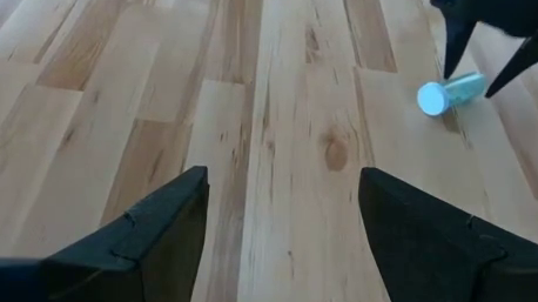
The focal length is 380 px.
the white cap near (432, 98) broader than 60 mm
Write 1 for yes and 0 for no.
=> 0
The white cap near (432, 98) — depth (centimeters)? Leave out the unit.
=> 31.7
